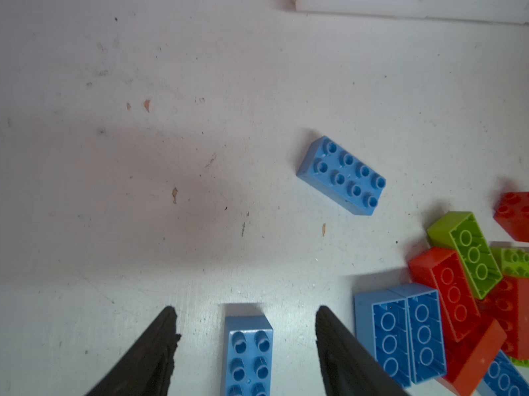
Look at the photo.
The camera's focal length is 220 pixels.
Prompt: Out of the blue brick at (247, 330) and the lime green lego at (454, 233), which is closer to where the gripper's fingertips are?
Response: blue brick

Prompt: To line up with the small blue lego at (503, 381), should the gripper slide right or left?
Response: right

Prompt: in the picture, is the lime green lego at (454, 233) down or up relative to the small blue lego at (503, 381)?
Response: up

